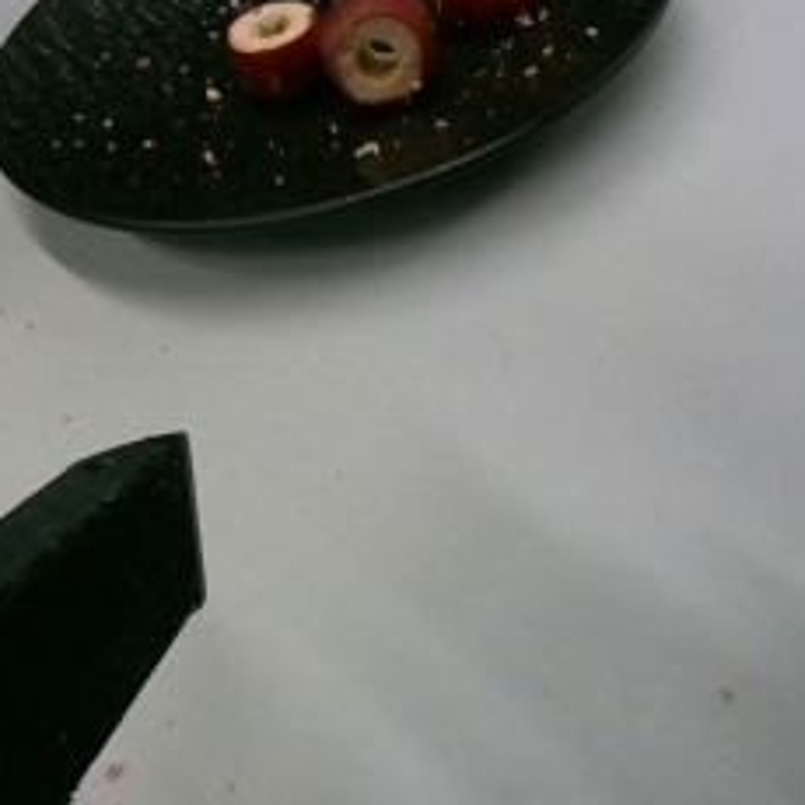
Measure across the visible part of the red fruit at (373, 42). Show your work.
Actual span ≈ 2.9 cm
Endpoints: (323, 42), (435, 42)
Span in pixels = 435 - 323 = 112 px
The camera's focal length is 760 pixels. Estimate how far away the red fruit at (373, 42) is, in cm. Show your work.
Distance = focal length × actual span / span in pixels = 760 × 2.9 / 112 = 19.7 cm
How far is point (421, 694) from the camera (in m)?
0.127
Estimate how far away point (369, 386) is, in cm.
16.6
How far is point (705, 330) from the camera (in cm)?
16.1
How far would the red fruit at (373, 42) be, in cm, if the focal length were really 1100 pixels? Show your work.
Distance = focal length × actual span / span in pixels = 1100 × 2.9 / 112 = 28.5 cm
